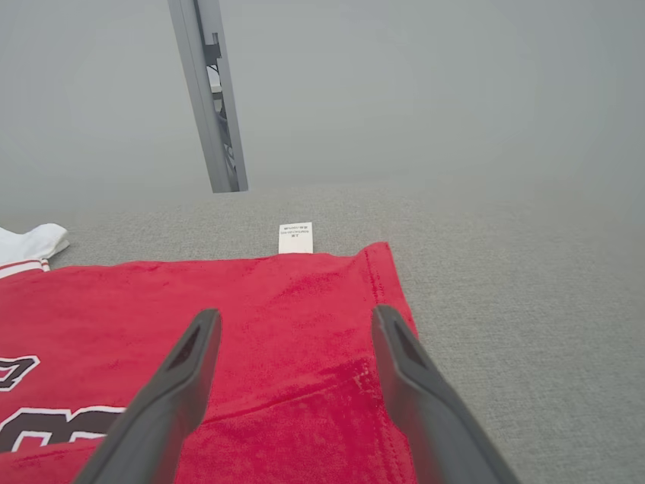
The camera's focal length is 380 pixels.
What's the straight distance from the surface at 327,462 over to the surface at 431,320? ~10.8 cm.
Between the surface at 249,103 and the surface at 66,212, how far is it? ~35.5 cm.
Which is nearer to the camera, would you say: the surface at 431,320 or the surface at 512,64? The surface at 431,320.
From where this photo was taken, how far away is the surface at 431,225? ~32.3 cm.
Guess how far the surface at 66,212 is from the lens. ~38.5 cm.
